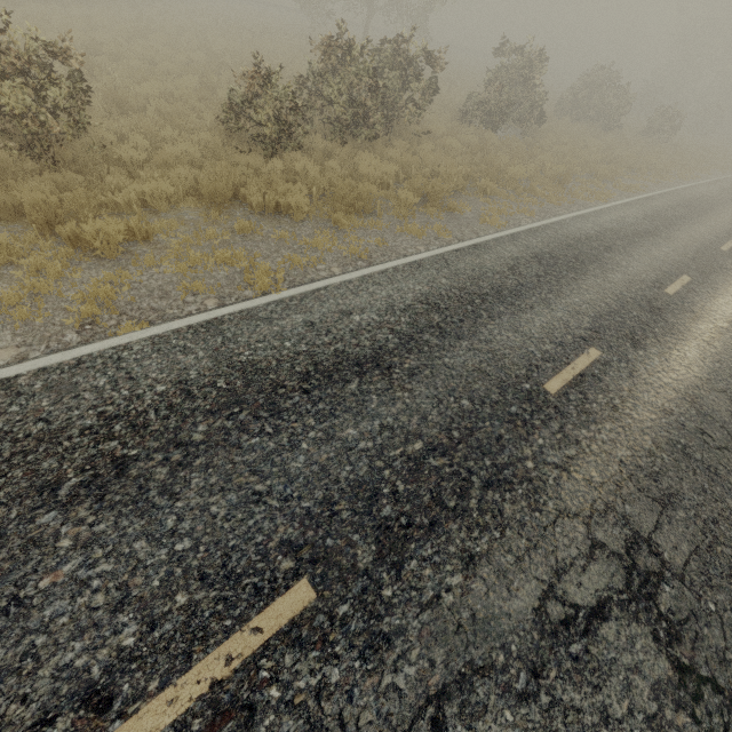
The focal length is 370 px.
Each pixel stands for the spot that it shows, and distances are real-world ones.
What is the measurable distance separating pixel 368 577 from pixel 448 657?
826mm

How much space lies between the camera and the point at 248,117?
9.20m

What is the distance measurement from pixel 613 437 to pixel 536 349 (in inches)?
66.3

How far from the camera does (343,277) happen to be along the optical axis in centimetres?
644

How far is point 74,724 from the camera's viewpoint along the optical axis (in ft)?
7.32

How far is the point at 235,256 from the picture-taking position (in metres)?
6.41

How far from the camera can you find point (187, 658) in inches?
99.9

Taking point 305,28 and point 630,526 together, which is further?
point 305,28

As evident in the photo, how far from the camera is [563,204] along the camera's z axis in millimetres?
12609

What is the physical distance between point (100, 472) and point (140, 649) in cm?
151

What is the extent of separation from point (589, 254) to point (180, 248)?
9.36 metres

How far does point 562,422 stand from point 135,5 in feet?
105

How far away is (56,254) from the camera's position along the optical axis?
5.43 m

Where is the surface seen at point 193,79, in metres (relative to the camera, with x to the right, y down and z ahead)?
(-5.84, -9.72, 12.42)

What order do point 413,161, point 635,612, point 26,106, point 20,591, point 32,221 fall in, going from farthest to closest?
point 413,161 > point 26,106 > point 32,221 > point 635,612 > point 20,591

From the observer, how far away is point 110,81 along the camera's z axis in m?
10.5

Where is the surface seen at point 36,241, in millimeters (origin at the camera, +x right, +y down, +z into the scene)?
(-4740, -1783, 5258)

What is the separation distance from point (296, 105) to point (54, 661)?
10.9m

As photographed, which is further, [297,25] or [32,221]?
[297,25]

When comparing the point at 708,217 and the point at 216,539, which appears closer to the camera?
the point at 216,539

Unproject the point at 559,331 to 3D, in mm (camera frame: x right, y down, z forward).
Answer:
(3408, -613, 6434)

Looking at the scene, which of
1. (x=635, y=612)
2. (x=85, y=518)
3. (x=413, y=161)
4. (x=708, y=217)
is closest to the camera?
(x=85, y=518)
